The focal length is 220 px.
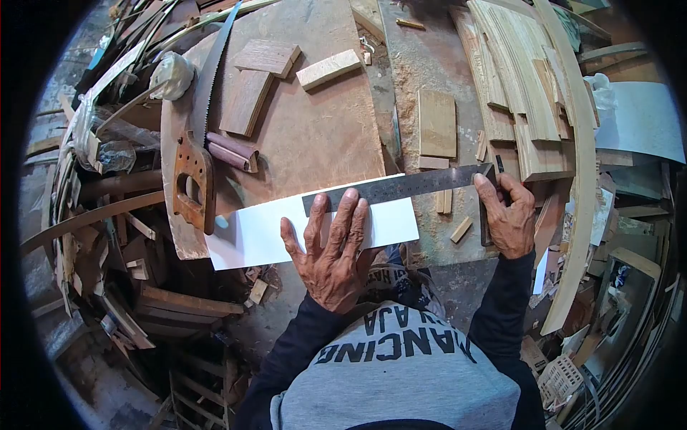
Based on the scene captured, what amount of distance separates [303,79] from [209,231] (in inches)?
9.18

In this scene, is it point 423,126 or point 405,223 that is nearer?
point 405,223

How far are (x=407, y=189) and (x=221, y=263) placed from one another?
0.291 m

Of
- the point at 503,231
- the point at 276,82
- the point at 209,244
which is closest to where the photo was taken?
the point at 503,231

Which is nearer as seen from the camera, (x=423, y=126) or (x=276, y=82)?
(x=276, y=82)

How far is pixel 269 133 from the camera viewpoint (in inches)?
10.38

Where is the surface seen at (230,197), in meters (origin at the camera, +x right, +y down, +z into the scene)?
(-0.184, -0.037, 0.285)

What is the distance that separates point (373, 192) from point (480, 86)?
0.264 m

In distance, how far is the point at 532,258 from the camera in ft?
0.686

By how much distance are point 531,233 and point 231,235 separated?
40.1 centimetres

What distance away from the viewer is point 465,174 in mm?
248

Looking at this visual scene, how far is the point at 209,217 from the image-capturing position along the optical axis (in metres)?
0.244

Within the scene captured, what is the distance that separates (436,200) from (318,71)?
0.265 metres

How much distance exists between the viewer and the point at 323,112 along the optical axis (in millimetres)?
255

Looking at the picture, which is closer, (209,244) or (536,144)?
(536,144)

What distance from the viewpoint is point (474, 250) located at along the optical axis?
36.5 cm

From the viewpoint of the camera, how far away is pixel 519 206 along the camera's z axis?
0.678ft

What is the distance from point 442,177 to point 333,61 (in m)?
0.204

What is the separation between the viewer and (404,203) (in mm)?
257

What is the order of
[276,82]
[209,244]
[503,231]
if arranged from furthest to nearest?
[209,244] → [276,82] → [503,231]

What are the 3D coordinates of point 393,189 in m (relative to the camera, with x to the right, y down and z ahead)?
(0.044, -0.039, 0.254)

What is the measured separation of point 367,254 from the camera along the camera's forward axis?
0.908 feet

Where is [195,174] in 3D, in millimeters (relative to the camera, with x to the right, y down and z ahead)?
(-218, -66, 236)
